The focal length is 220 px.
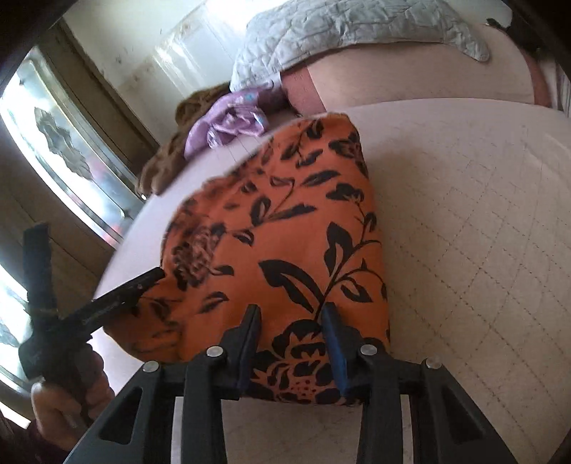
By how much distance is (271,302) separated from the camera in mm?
126

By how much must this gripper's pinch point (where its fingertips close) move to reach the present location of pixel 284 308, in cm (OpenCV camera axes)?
(-0.4, -0.4, -0.8)

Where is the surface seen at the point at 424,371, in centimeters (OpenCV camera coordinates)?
(5.0, 4.5, 6.2)

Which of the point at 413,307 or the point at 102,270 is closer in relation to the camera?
the point at 413,307

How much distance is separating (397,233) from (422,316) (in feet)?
0.26

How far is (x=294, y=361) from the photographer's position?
102 mm

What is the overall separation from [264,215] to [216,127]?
440mm

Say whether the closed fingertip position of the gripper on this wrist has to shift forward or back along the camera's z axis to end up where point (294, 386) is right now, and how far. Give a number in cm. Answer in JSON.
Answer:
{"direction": "back", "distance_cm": 3.3}

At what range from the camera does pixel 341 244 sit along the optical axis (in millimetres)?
137

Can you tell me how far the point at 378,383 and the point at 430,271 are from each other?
12.6 centimetres

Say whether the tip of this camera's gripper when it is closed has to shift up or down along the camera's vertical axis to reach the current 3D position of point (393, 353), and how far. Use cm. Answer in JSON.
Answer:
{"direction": "down", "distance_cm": 3.4}

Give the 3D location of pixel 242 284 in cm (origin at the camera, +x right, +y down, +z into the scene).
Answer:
(-3.0, 2.2, 13.8)

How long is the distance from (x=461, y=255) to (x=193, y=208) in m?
0.27

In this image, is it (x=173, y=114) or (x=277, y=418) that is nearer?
(x=277, y=418)

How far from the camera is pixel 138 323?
12.8 centimetres

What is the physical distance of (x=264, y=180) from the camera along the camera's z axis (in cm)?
20.7

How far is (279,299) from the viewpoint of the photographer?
0.414 ft

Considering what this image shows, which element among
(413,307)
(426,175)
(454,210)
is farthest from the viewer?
(426,175)

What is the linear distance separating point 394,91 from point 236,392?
0.57 m

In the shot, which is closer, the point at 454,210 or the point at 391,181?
the point at 454,210

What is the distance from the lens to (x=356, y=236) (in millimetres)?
139

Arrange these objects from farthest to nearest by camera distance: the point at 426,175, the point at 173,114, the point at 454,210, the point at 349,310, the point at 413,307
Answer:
1. the point at 173,114
2. the point at 426,175
3. the point at 454,210
4. the point at 413,307
5. the point at 349,310

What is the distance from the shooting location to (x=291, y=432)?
4.57 inches

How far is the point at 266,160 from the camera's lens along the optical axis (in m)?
0.22

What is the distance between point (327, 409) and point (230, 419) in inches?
3.29

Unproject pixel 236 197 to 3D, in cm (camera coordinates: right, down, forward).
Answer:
(-5.3, -5.3, 21.1)

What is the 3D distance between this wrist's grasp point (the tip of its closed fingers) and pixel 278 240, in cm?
5.1
